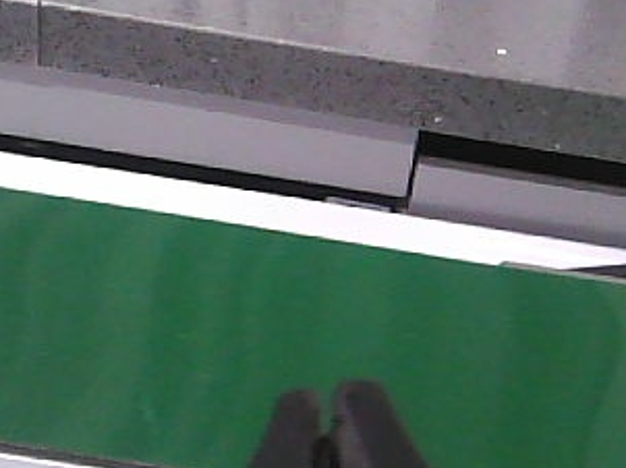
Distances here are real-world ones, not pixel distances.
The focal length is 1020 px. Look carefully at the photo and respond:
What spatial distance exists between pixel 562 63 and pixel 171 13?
22.8 cm

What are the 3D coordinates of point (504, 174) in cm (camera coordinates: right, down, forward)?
(11.2, -3.5, 59.4)

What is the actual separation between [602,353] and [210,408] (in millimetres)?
145

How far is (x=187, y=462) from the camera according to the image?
287 mm

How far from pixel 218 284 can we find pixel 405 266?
0.249 feet

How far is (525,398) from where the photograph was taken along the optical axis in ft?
1.094

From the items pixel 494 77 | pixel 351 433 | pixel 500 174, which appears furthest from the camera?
pixel 500 174

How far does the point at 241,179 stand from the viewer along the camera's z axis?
611 mm

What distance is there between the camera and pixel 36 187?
576mm

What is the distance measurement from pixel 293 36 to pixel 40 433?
0.328 m

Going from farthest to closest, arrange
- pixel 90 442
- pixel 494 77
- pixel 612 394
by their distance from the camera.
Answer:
pixel 494 77 → pixel 612 394 → pixel 90 442

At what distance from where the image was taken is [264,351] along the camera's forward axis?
1.109ft

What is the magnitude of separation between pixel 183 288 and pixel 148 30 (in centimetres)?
23.7

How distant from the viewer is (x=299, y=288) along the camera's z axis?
0.374 metres

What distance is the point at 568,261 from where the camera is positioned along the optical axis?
0.577 meters

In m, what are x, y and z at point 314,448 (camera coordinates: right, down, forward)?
(0.000, 0.020, 0.097)

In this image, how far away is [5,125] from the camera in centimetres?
60.6

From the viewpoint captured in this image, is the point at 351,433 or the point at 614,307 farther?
the point at 614,307

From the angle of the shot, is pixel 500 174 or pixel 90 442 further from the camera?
pixel 500 174

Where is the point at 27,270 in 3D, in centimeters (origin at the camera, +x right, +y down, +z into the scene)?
(-10.1, 1.3, 36.3)

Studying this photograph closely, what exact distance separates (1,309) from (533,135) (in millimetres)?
328

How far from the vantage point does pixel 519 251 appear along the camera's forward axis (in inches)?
22.83

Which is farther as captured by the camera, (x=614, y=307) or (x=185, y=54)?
(x=185, y=54)
